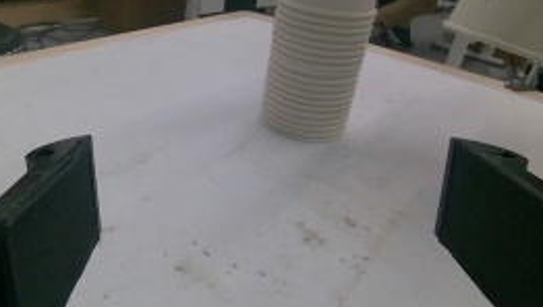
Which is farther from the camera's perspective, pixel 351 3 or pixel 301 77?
pixel 301 77

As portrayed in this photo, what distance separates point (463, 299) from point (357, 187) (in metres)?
0.10

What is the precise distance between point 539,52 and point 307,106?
0.15m

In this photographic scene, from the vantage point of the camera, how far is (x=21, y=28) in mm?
2514

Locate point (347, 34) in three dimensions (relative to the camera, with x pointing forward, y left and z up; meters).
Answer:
(0.319, -0.052, 0.083)

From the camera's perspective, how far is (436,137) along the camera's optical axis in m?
0.41

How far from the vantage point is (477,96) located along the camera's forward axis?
552 mm

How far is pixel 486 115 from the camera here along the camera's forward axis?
494 mm

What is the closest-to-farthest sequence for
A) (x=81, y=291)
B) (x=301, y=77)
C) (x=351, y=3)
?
(x=81, y=291) → (x=351, y=3) → (x=301, y=77)

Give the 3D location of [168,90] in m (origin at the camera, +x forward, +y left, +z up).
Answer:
(0.413, 0.096, 0.059)

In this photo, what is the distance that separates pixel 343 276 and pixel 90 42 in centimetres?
41.8

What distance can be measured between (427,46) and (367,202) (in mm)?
3607

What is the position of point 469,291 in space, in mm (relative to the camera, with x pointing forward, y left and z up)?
(235, -99, -69)

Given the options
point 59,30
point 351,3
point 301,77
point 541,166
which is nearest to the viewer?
point 351,3

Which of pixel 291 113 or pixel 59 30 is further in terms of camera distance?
pixel 59 30

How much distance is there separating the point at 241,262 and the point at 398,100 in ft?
1.07

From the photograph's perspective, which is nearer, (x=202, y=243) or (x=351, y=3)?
(x=202, y=243)

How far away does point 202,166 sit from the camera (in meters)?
0.30

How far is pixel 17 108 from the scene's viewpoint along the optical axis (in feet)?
1.08

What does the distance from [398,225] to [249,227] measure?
9.3 cm

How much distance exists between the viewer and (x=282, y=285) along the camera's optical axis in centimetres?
21.5

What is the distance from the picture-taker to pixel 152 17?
267.9 centimetres

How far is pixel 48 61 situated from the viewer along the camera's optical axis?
1.424ft
